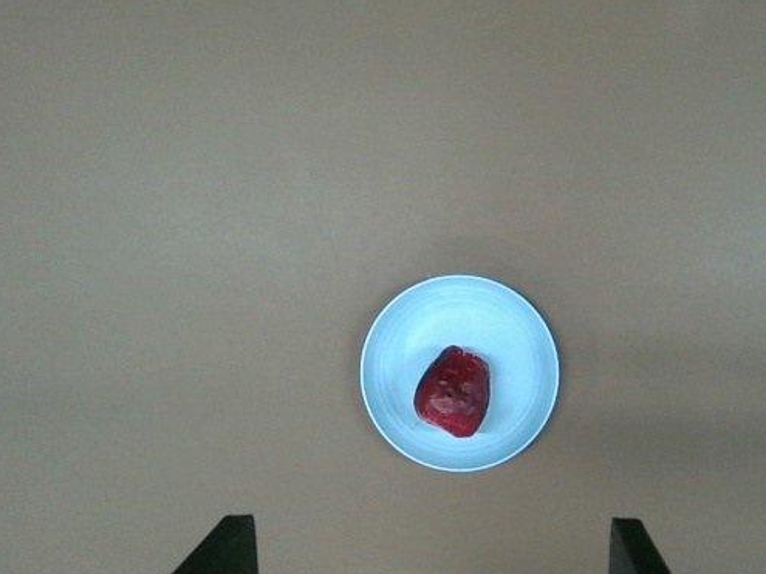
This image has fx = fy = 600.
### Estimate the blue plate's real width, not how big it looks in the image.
~20.1 centimeters.

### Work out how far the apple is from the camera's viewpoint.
~54.1 centimeters.

